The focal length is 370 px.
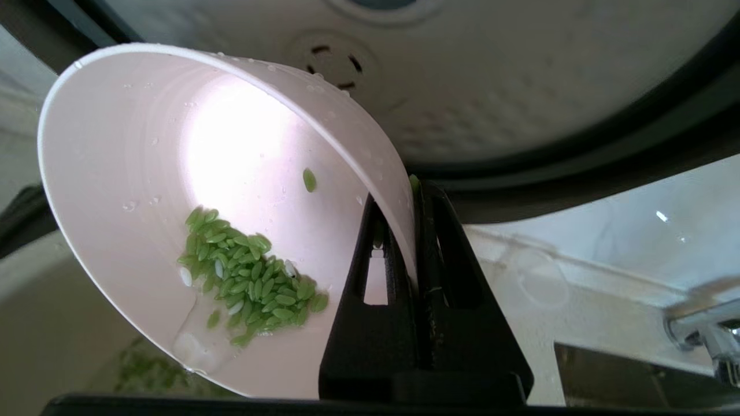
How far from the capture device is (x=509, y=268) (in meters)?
0.491
